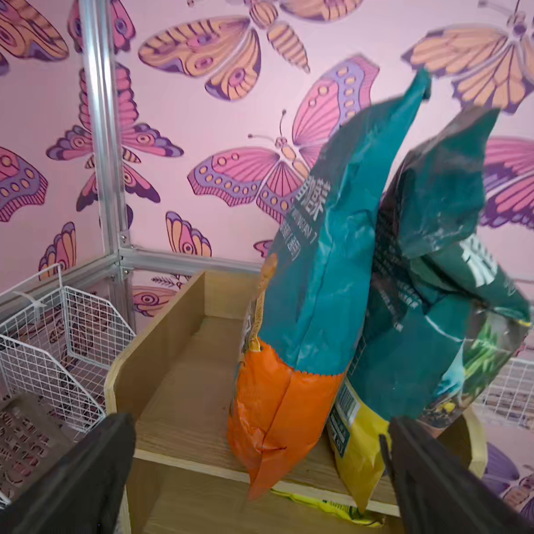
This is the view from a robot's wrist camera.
fingertips to the bag at (303,327) along approach axis - 4.1 inches
the barcode at (347,399) forward separation from fingertips along the approach axis - 4.7 inches
the barcode at (347,399) left/right of gripper - Right
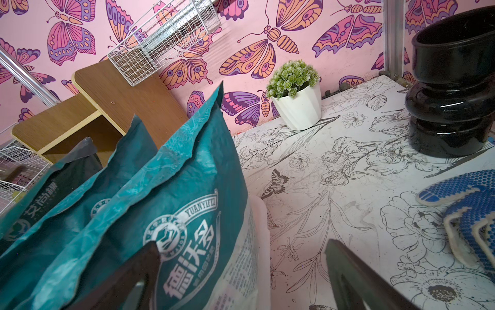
fingertips to the teal bag at (50,234) along approach axis - 1.1 inches
the teal bag at (50,234) left/right of gripper - Left
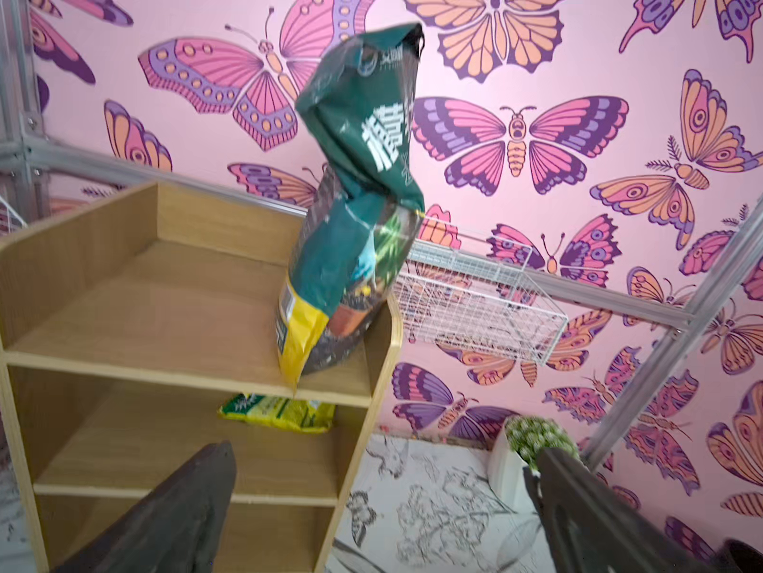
fingertips to the bag at (350,251) along approach axis - 6.5 inches
the bag at (350,251) left/right of gripper - Left
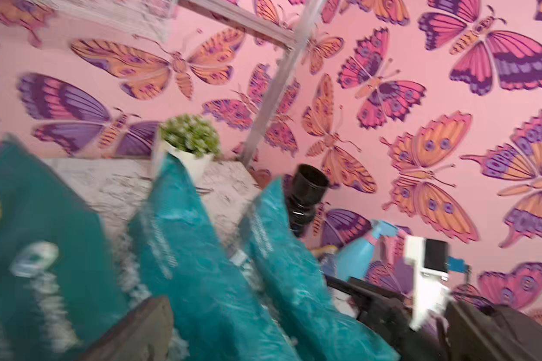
fingertips to the teal bag at (342,351) along approach axis - 2.9 inches
the teal bag at (342,351) left/right of gripper - Right
